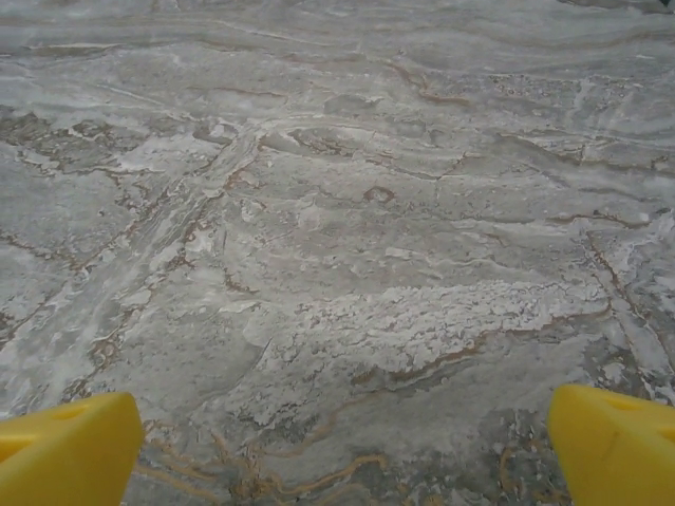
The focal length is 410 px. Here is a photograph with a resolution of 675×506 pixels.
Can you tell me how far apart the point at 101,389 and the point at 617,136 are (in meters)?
0.278

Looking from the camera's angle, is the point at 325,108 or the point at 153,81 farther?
the point at 153,81

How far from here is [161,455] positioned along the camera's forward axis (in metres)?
0.134

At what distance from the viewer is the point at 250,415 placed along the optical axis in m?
0.141

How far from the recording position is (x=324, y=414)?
14.1 cm

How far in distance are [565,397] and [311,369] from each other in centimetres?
8.7

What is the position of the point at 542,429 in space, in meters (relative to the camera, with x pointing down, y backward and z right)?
(0.059, -0.136, 0.068)

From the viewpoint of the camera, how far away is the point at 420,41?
0.296 m

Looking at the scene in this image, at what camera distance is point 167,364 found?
0.502 feet

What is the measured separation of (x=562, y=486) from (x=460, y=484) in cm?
3.1

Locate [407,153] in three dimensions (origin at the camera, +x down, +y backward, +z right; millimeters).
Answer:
(-53, -222, 38)

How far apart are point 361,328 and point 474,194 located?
9.2 centimetres

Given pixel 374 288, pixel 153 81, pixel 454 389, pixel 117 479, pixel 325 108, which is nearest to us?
pixel 117 479

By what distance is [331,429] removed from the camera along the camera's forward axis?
13.8 cm

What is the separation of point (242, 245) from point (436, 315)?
0.090 m

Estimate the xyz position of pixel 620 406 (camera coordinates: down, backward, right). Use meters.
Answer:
(0.030, -0.079, 0.055)

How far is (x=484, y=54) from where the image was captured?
28.3 centimetres

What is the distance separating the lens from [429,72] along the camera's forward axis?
0.271 m

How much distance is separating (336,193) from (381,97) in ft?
0.288

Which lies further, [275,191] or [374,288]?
[275,191]

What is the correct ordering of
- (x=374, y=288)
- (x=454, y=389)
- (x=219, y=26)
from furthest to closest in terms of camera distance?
(x=219, y=26) > (x=374, y=288) > (x=454, y=389)

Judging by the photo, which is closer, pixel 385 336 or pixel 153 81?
pixel 385 336

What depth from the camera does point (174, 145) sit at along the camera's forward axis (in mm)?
231
